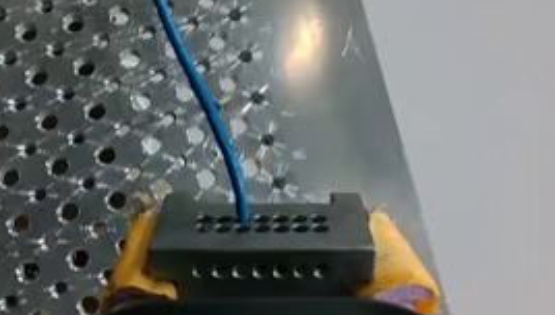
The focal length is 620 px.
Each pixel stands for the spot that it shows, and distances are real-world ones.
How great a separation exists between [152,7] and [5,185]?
99mm

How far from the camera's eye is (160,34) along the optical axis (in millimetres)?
275

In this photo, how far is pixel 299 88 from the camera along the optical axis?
0.934 feet

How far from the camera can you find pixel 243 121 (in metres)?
0.278

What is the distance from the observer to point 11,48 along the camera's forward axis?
0.262 metres

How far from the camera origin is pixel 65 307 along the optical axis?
9.98 inches

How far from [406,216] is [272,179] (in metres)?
0.064

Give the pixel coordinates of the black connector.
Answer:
(261, 249)

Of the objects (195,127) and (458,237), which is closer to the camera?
(195,127)

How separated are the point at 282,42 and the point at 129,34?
69 millimetres

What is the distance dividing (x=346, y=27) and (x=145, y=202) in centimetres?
12.3

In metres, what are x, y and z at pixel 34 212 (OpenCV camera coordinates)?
(-0.101, 0.023, 0.256)

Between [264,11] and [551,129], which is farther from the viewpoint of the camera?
[551,129]

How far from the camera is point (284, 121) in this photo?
0.282m

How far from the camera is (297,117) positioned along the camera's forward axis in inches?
11.14

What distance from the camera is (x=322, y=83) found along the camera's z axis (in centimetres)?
28.7

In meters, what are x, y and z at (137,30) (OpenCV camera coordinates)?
(-0.062, -0.056, 0.273)

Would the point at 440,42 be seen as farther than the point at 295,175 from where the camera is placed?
Yes
